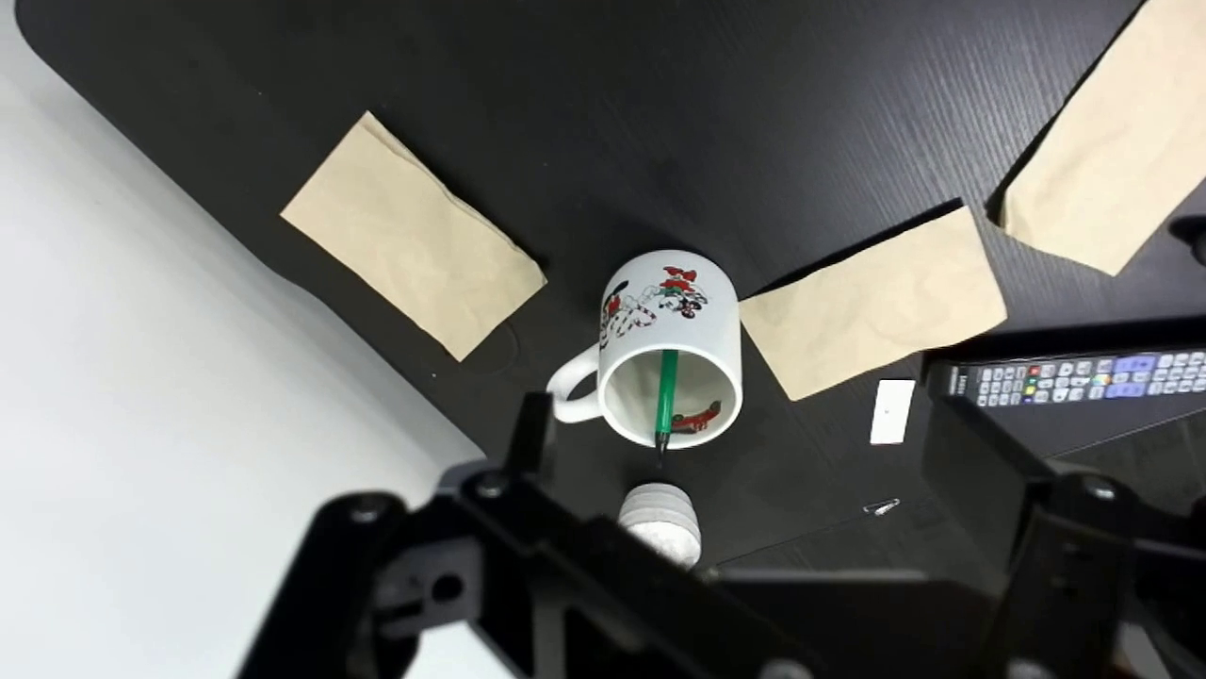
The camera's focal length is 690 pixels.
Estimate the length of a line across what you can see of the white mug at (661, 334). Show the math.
Physical span ≈ 13.5 cm
Opposite edges: (631, 439), (686, 252)
Apparent span = sqrt((686 - 631)^2 + (439 - 252)^2) = 195 px
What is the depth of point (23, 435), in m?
0.406
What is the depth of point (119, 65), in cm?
43.4
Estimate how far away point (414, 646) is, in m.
0.112
